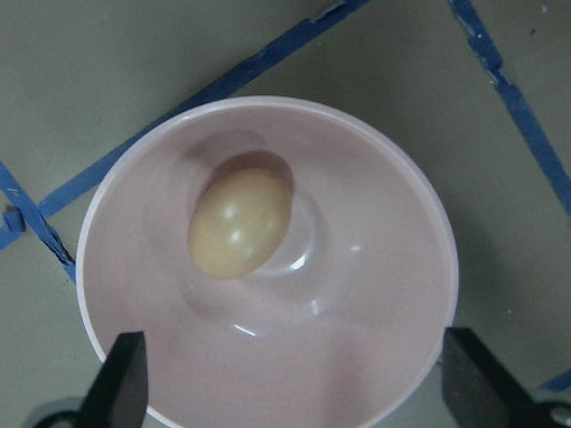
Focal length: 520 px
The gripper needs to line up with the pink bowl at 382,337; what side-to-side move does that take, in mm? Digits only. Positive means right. +47
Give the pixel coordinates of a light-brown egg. 240,223
